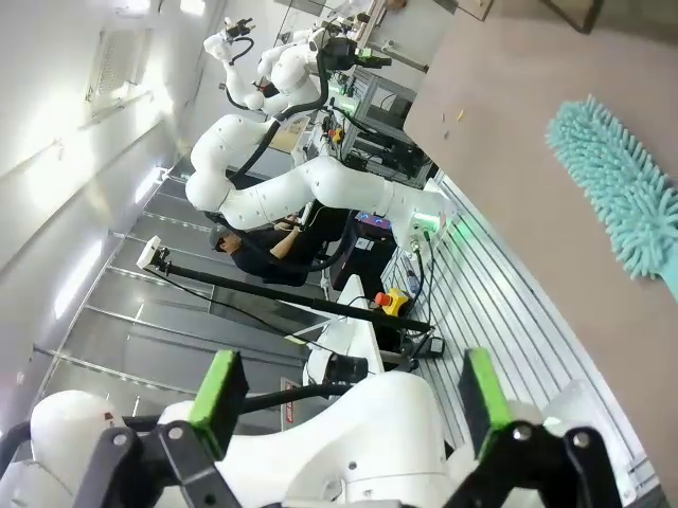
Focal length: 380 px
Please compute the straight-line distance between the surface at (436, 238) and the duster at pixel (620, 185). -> About 69.5 cm
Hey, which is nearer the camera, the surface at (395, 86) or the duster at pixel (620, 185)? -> The duster at pixel (620, 185)
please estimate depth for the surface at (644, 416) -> About 29.5 cm
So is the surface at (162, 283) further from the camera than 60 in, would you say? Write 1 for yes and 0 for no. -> 1
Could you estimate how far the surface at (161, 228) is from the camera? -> About 441.8 cm
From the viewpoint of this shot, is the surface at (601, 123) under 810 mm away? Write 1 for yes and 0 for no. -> 1
